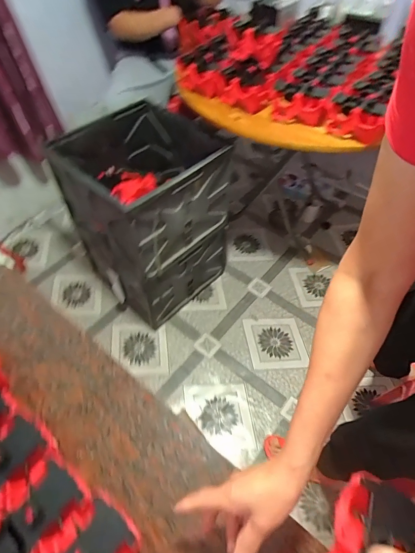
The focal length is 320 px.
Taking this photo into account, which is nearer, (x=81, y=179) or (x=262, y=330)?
(x=81, y=179)

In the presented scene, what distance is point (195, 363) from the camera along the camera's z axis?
1.248m

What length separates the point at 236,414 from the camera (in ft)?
3.743

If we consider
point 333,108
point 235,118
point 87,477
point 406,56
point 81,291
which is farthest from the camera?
point 81,291

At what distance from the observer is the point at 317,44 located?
1042 mm

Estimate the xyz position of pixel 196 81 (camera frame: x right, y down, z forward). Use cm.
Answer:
(-3.5, -59.5, 98.6)

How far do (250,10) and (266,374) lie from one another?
133.2 centimetres

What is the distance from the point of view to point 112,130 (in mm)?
1106

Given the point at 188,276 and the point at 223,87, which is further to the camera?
the point at 188,276

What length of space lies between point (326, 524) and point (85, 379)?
868 millimetres

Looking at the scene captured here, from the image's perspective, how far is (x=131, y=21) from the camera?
1.141 metres

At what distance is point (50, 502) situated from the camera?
401 mm

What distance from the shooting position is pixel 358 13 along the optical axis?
1296mm

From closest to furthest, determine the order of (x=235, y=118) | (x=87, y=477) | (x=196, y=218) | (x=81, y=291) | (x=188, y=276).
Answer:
(x=87, y=477) < (x=235, y=118) < (x=196, y=218) < (x=188, y=276) < (x=81, y=291)

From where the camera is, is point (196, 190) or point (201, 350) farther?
point (201, 350)

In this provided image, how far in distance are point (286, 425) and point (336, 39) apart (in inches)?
51.90

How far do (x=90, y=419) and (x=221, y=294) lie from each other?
94.3 cm

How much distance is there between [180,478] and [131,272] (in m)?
0.724

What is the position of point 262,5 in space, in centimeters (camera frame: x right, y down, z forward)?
(19.8, -98.1, 116.8)

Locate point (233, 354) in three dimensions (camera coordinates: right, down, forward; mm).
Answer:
(100, 303, 1262)

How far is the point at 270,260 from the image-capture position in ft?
5.046

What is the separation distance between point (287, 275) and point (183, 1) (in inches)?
44.26

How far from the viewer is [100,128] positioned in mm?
1071
